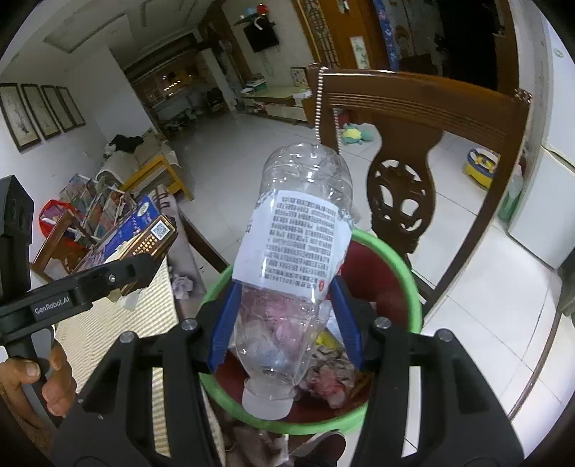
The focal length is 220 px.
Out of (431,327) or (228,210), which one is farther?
(228,210)

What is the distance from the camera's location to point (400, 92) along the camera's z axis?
0.879 feet

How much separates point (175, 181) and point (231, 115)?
2.680 metres

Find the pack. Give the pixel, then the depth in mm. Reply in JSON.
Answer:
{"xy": [151, 240], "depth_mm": 155}

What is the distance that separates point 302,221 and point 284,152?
4.6 cm

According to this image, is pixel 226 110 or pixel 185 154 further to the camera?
pixel 226 110

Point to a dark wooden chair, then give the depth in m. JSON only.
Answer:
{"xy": [413, 125], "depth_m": 0.290}

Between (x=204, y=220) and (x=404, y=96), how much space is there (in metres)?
1.799

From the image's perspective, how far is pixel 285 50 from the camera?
7.161 feet

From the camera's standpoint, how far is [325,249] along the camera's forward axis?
10.7cm

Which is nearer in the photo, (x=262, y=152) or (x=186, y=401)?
(x=186, y=401)

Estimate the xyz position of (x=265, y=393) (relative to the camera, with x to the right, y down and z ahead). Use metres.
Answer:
(-0.013, 0.104, 0.107)

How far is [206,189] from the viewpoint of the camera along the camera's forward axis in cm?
218.5

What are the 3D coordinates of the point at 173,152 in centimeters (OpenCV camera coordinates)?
(-137.5, -89.5, 236.6)

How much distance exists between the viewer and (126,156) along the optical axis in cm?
240.4

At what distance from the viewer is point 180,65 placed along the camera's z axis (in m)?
3.970

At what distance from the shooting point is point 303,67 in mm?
2208

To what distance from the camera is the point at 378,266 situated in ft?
0.770

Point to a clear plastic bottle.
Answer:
(295, 251)

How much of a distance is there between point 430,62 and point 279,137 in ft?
7.316
